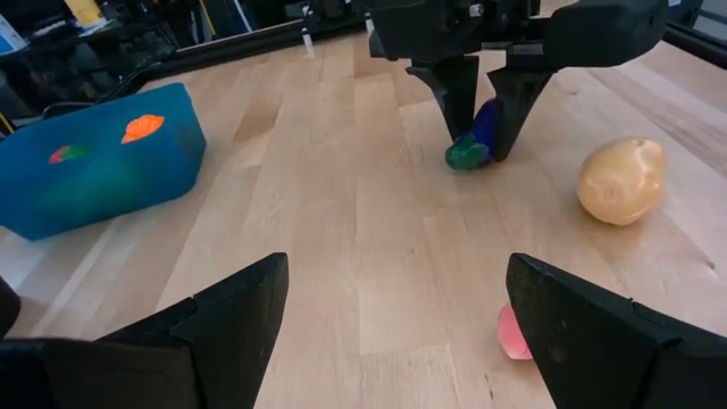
For alignment with the blue tupperware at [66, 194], what lateral step should the arm take?
Options: right: 27.0 centimeters | left: 27.0 centimeters
=> left: 27.0 centimeters
What is the forward (approach-axis) distance from the jaw tips to the blue tupperware?
Options: 5.5 centimeters | 2.8 centimeters | 20.2 centimeters | 10.5 centimeters
=> 20.2 centimeters
